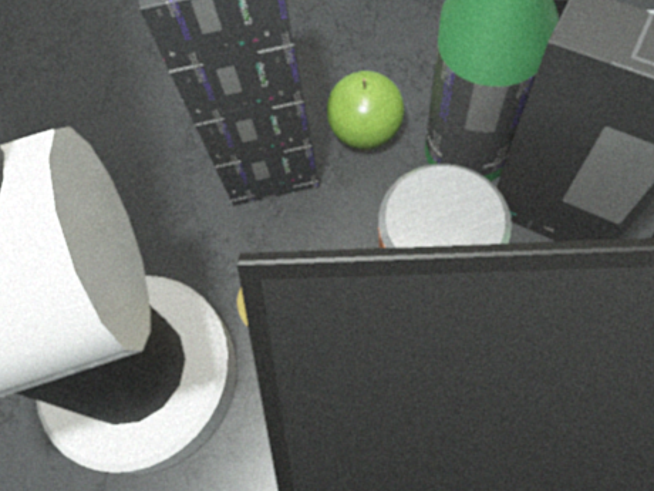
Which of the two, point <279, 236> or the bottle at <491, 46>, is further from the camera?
Of point <279, 236> and the bottle at <491, 46>, the one sitting further away is point <279, 236>.
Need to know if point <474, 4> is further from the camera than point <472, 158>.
nope
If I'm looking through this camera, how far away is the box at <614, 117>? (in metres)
From the viewpoint of this photo, the box at <614, 117> is 0.310 m away.
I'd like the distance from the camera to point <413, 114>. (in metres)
The distance from the camera to point <413, 114> comes out to 0.500 m.
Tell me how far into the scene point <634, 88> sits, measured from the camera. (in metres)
The camera sees point <634, 88> at a depth of 0.288 m.
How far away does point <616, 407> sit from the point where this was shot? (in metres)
Point <616, 407> is at a depth of 0.284 m.
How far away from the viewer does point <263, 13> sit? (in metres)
The distance between the lens and point <263, 13> is 0.306 m.
